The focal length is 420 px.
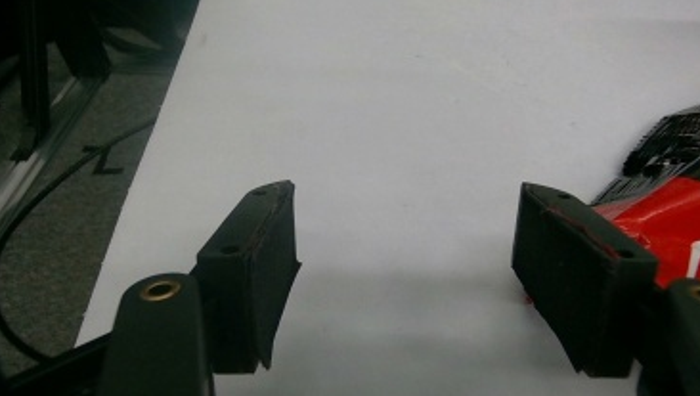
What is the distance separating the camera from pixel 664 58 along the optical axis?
0.222 m

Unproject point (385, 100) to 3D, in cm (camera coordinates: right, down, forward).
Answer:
(1.6, -4.4, 18.8)

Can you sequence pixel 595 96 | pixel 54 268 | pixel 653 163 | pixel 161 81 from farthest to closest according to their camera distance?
pixel 161 81
pixel 54 268
pixel 595 96
pixel 653 163

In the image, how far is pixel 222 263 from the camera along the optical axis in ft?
0.217

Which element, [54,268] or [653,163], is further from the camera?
[54,268]

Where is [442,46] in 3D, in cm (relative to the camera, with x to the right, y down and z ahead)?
(5.0, -8.1, 22.0)

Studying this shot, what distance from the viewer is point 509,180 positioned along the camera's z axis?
15.9 centimetres

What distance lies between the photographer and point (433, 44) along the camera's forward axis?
8.67 inches

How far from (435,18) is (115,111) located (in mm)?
1187

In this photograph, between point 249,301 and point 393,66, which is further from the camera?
point 393,66

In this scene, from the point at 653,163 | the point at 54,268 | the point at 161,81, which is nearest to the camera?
the point at 653,163

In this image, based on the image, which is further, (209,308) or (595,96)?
(595,96)

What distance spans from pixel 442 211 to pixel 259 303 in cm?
9.2

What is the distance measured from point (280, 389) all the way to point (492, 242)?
82 millimetres

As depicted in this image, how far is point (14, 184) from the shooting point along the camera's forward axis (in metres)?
1.011

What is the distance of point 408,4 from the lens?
0.816 ft

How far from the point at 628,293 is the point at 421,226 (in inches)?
3.21

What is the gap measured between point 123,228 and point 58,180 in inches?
42.88

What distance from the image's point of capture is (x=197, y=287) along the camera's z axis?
0.065 meters

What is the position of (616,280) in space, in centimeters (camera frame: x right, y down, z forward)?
(4.2, 1.3, 6.4)

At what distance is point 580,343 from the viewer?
7.5cm

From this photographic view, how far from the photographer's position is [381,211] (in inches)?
5.80
